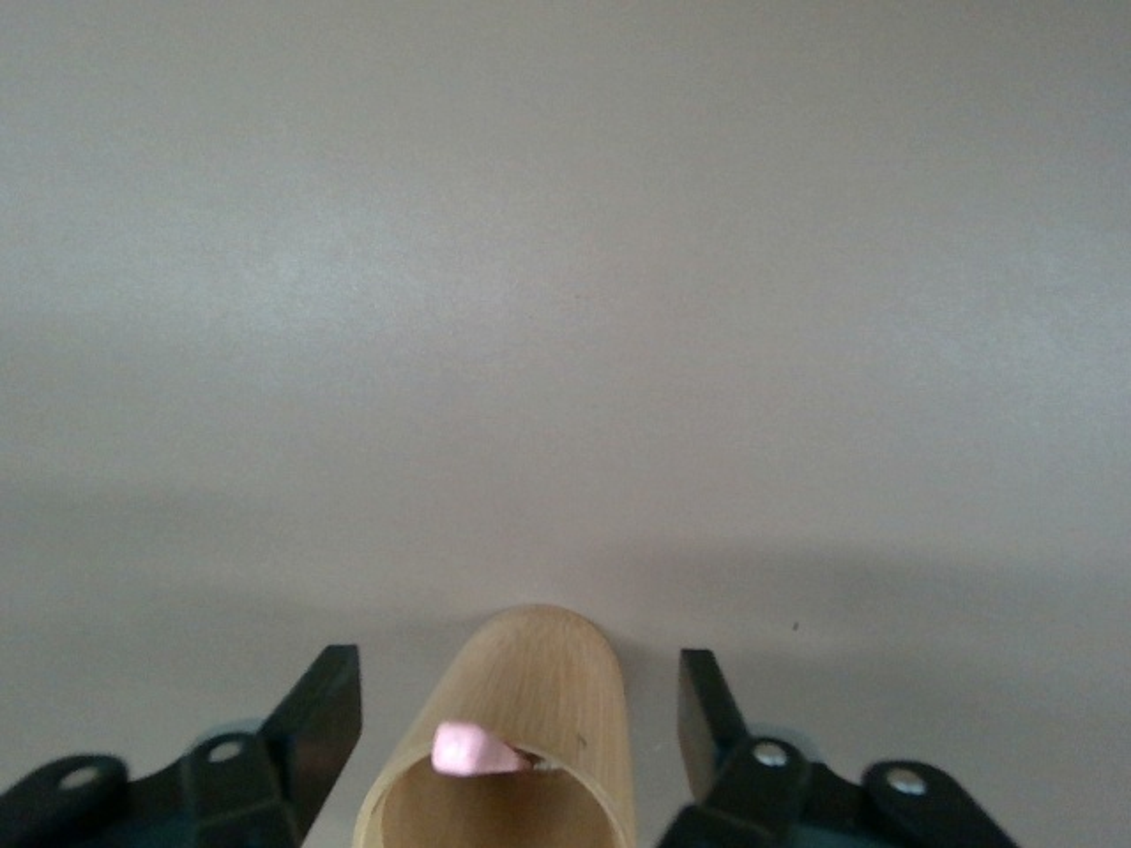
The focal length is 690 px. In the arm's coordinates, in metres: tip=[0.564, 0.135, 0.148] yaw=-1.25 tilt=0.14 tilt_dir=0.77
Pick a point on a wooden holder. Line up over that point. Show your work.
Wooden holder: pixel (536, 679)
Going straight down, the gripper lands at: (524, 675)
Offset right in the picture ≈ -0.005 m
Offset up in the picture ≈ -0.027 m
Picture right, in the arm's axes = (cos(yaw), sin(yaw)) = (cos(-1.25), sin(-1.25)) = (0.315, -0.949)
Picture up, in the arm's axes = (-sin(yaw), cos(yaw)) = (0.949, 0.315)
Move = offset right × picture right + offset up × picture up = -0.005 × (0.315, -0.949) + (-0.027) × (0.949, 0.315) = (-0.027, -0.004) m
Target = tip + move = (0.564, 0.135) + (-0.027, -0.004) = (0.537, 0.131) m
Length of the move = √((-0.027)² + (-0.004)²) = 0.027 m
Already lined up (within 0.02 m)? 0.027 ≥ 0.02, so no
